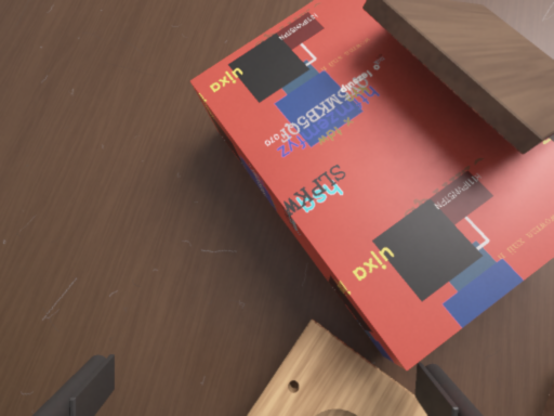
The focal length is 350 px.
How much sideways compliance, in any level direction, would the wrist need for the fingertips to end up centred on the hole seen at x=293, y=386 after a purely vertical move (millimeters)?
~10 mm
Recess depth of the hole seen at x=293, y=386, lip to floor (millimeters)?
~9 mm
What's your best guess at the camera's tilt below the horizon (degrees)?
~71 degrees
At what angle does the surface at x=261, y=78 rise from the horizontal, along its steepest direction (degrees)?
~0 degrees
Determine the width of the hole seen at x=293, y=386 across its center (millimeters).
~4 mm
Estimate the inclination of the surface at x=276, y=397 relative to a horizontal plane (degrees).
~0 degrees
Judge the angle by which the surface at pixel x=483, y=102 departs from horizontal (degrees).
~55 degrees
